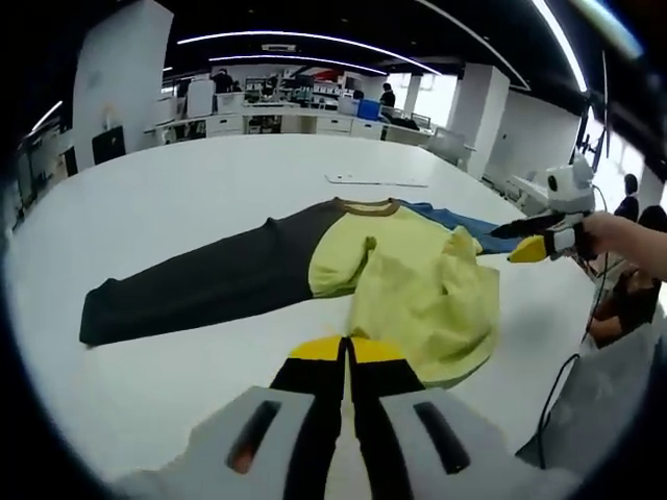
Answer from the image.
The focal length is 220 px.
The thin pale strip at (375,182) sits twenty inches from the camera.
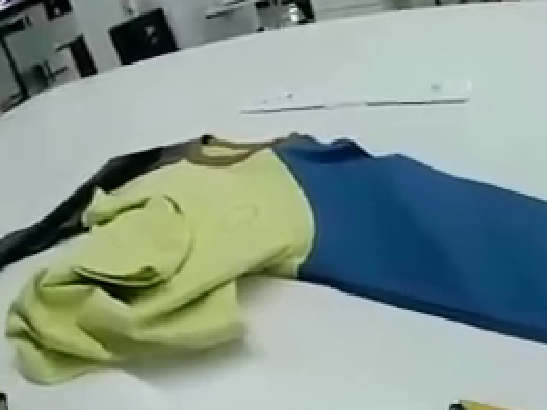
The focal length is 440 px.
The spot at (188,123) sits twenty-three inches from the camera.
